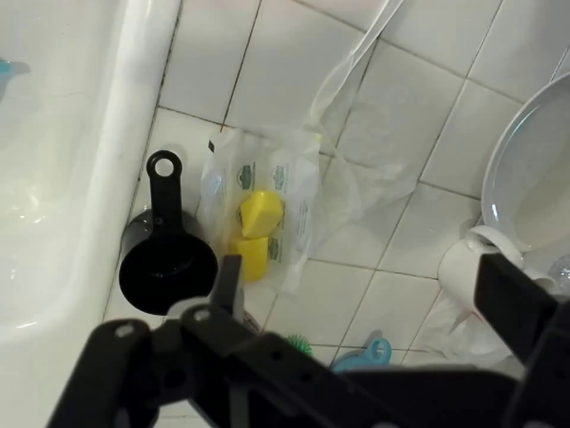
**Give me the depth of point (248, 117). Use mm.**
Point (248, 117) sits about 372mm away.

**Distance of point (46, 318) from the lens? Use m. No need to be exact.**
Point (46, 318) sits about 0.38m away.

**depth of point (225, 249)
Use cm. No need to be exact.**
Roughly 39cm.

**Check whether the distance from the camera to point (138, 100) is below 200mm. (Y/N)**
N

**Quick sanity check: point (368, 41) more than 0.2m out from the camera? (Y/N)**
Y

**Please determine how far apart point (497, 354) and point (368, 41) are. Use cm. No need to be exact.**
approx 42cm

